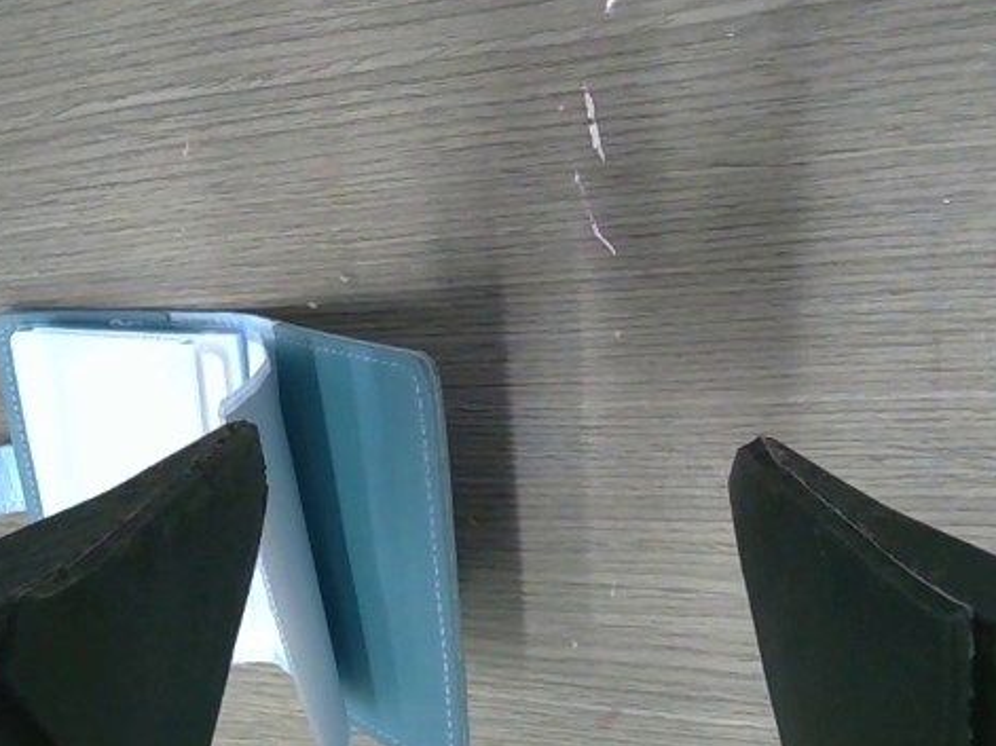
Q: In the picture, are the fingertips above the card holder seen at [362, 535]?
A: yes
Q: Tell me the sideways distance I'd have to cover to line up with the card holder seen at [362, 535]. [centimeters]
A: left by 3.1
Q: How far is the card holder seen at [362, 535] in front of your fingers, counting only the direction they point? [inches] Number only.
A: 0.6
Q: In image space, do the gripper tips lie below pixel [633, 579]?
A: no
